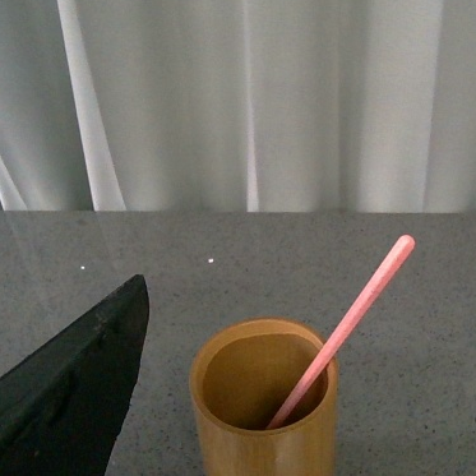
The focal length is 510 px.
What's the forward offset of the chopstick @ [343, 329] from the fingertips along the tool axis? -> 5 inches.
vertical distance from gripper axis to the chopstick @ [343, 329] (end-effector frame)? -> Down: 6 inches.
